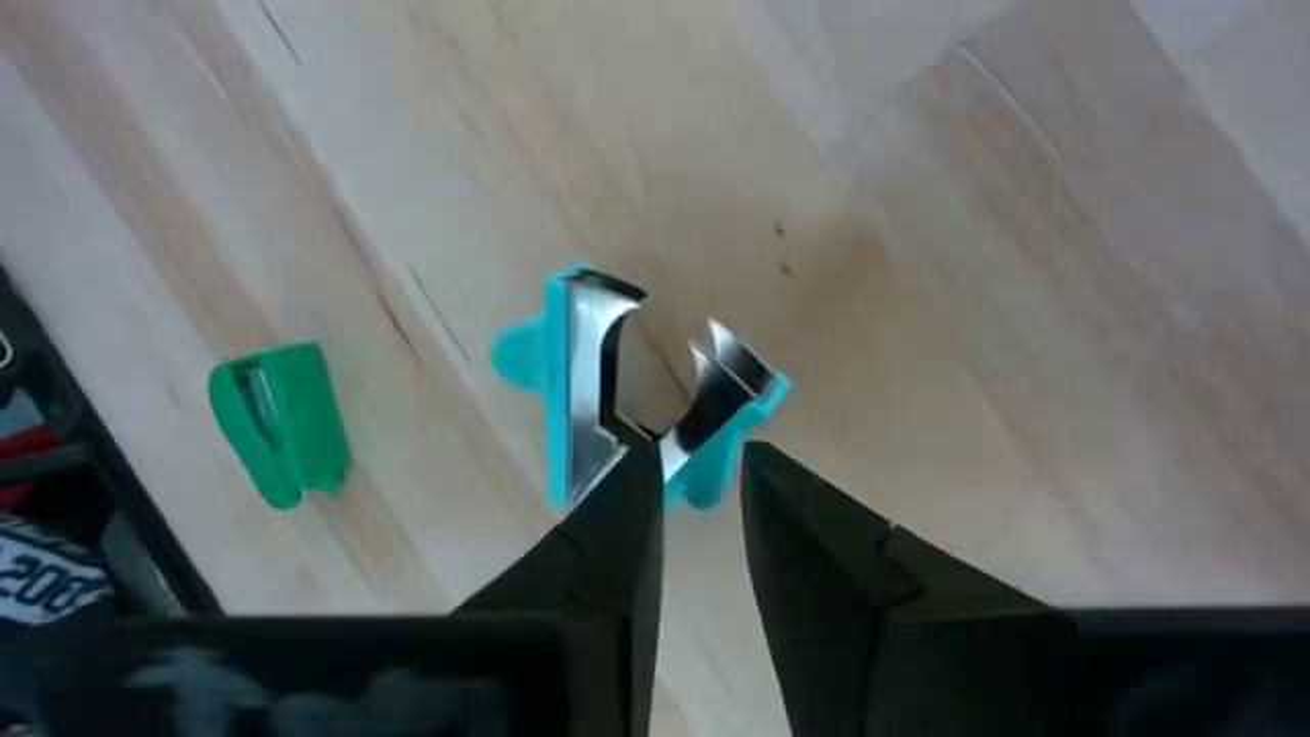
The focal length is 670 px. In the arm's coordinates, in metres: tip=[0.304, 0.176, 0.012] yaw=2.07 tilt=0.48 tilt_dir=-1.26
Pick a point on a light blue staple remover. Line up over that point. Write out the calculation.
Light blue staple remover: at (557, 351)
Spot straight below the gripper: (721, 474)
Offset right in the image ≈ -0.024 m
Offset up in the image ≈ 0.021 m
Image right, in the arm's axes = (cos(yaw), sin(yaw)) = (cos(2.07), sin(2.07)) = (-0.479, 0.878)
Image up, in the arm's axes = (-sin(yaw), cos(yaw)) = (-0.878, -0.479)
Move = offset right · image right + offset up · image up = -0.024 · (-0.479, 0.878) + 0.021 · (-0.878, -0.479) = (-0.007, -0.031) m
Goal = tip + move = (0.304, 0.176) + (-0.007, -0.031) = (0.297, 0.145) m
Length of the move = √((-0.007)² + (-0.031)²) = 0.032 m
Lined up before the move (within 0.02 m)? 0.032 ≥ 0.02, so no
